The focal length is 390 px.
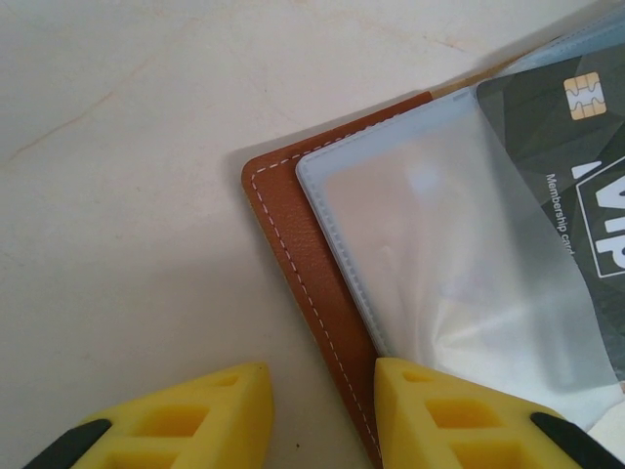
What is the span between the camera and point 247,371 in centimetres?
8.2

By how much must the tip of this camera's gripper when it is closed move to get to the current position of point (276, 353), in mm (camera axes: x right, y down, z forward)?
(-10, -6, 0)

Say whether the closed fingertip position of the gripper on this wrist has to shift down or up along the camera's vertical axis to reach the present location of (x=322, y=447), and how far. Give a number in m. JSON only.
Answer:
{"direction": "down", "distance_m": 0.018}

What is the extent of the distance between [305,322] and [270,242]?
0.072 feet

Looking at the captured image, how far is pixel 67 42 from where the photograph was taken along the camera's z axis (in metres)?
0.09

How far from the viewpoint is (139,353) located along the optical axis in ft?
0.28

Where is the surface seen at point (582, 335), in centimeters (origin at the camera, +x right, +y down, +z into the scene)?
(7.0, 2.6, 9.8)

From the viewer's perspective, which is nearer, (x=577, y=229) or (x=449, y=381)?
(x=449, y=381)

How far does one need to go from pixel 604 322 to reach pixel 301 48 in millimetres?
106

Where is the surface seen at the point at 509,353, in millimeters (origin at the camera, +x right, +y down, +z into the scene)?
(50, 31, 98)

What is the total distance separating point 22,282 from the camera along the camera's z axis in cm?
8.2

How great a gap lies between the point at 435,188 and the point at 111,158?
3.07 inches

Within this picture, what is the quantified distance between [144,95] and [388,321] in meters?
0.08

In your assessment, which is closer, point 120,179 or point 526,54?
point 120,179

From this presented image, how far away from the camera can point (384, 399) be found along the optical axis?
81 millimetres

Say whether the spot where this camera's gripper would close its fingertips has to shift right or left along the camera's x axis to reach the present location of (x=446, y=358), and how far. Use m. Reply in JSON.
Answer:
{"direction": "right", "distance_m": 0.032}

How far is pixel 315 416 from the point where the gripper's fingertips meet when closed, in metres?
0.01

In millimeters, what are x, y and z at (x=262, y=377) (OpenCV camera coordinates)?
(-11, 32, 86)

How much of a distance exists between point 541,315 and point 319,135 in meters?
0.07

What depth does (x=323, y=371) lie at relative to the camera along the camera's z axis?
0.10 m

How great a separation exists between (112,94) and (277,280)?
0.06 metres

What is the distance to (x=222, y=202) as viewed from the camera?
3.65 inches

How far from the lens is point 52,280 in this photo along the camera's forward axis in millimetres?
84

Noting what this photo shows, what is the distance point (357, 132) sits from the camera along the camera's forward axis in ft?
0.32

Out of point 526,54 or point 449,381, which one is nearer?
point 449,381
